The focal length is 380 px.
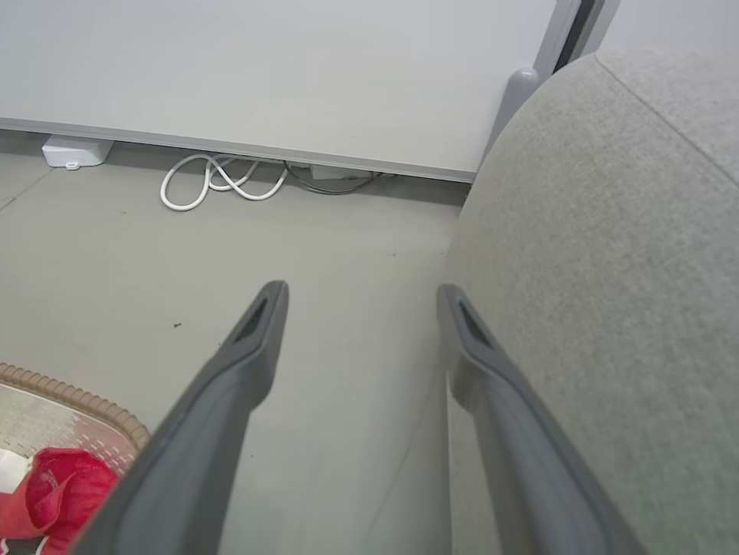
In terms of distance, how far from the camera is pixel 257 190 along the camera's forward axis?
64.1 cm

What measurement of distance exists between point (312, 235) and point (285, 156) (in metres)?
0.140

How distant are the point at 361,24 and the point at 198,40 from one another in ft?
0.716

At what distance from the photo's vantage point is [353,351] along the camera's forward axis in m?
0.449

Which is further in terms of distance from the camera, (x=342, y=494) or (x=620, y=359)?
(x=342, y=494)

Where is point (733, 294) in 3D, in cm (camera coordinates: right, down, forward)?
(9.9, 0.5, 10.0)

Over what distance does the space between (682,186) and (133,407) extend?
45.5 cm

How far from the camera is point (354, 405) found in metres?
0.403

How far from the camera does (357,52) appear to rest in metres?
0.490

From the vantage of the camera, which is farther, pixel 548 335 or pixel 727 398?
pixel 548 335

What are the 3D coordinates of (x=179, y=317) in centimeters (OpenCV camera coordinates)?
(-23.0, 4.9, 45.1)

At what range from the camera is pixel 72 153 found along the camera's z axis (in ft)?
2.040

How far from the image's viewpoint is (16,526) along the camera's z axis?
20.6cm

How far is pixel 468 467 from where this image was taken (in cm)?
21.8

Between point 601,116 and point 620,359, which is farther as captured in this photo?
point 601,116

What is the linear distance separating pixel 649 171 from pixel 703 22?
1.629 ft

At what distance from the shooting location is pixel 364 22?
0.465m

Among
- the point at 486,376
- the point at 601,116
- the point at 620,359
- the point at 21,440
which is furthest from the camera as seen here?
the point at 21,440

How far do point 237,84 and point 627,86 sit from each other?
1.637 feet

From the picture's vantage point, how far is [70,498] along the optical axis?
229mm

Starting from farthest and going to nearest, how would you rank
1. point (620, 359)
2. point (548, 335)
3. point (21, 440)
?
1. point (21, 440)
2. point (548, 335)
3. point (620, 359)

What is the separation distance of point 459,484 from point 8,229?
67.5 cm

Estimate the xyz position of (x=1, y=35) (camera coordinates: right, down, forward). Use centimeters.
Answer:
(-51.7, -34.0, 48.8)
